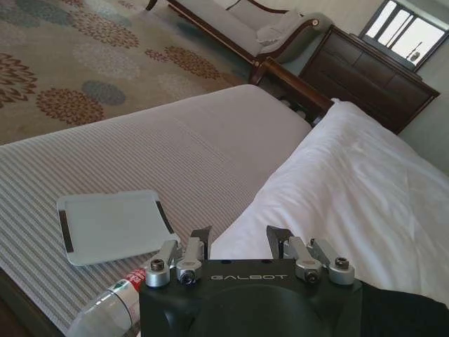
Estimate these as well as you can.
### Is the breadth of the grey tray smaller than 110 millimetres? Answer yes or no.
no

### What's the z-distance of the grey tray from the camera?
497 millimetres from the camera.

